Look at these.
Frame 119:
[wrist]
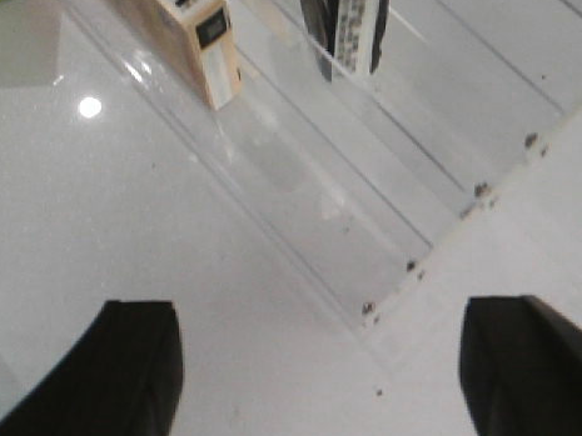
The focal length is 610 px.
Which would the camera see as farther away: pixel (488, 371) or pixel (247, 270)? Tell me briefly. Probably pixel (247, 270).
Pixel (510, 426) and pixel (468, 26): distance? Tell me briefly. My estimate is 12.7 inches.
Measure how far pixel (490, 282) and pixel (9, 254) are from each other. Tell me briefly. roughly 9.9 inches
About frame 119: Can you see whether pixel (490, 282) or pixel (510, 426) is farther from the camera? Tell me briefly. Pixel (490, 282), I'd say.
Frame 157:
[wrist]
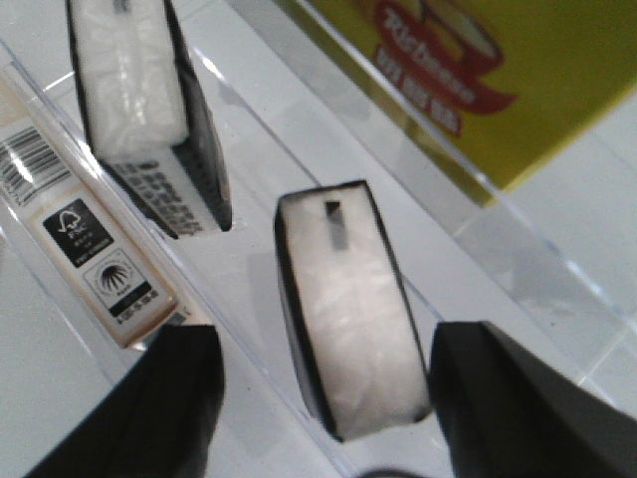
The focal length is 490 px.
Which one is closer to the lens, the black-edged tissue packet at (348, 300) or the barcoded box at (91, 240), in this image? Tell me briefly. The black-edged tissue packet sits closer.
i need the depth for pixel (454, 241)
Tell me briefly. The depth is 10.8 inches.
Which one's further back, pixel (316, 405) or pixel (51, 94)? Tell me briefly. Probably pixel (51, 94).
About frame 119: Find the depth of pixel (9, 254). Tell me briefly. It's about 13.1 inches away.
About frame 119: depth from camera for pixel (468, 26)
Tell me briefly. It's roughly 14.4 inches from the lens.
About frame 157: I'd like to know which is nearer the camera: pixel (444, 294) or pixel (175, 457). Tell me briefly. Pixel (175, 457) is nearer.
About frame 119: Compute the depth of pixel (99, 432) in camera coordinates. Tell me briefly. I'd say 3.2 inches.
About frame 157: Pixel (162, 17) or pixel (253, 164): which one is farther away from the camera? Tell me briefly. Pixel (253, 164), by depth.
